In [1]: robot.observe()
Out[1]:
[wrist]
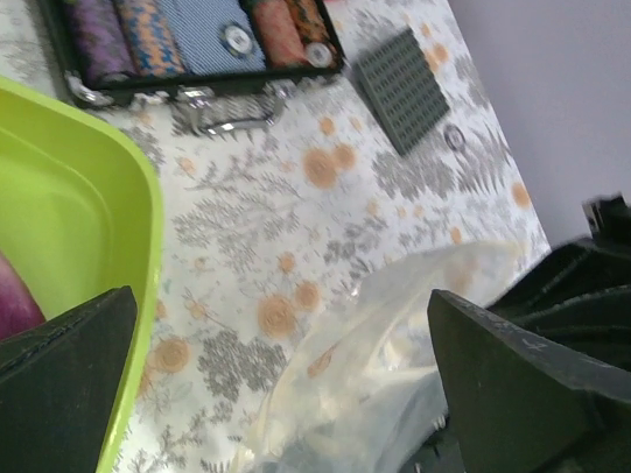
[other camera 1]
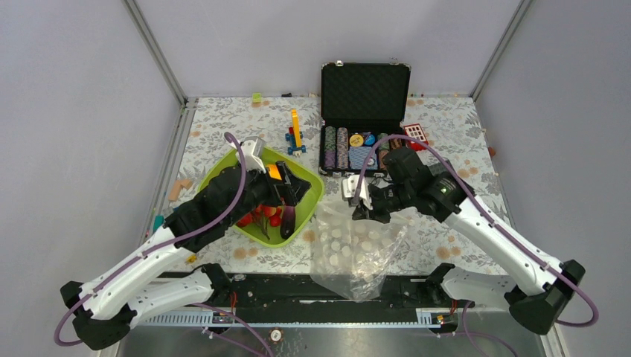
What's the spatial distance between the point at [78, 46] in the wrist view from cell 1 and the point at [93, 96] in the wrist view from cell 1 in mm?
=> 41
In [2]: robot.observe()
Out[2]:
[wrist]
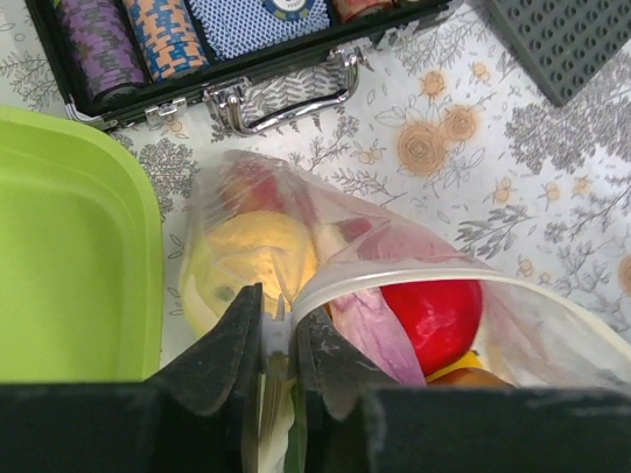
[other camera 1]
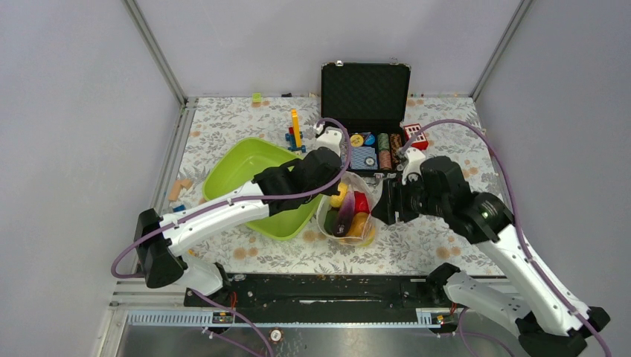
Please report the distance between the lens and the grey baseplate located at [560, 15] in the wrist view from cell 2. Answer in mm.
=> 424
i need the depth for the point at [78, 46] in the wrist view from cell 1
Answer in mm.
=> 380
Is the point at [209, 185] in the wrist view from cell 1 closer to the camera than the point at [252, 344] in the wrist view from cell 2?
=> no
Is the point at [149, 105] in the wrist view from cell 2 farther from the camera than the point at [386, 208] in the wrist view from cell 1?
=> no
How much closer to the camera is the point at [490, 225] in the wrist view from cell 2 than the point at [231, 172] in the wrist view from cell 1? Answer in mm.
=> 65
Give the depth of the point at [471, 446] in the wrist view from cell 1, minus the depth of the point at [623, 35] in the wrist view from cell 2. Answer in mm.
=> -329
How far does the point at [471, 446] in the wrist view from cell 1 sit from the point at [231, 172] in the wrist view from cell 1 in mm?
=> 394
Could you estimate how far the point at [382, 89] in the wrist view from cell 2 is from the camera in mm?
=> 401
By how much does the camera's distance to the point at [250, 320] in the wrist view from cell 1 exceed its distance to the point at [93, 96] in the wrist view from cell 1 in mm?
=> 70
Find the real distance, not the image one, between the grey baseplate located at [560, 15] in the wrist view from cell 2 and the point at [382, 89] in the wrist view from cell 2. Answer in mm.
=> 166
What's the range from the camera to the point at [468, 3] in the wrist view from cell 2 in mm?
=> 426
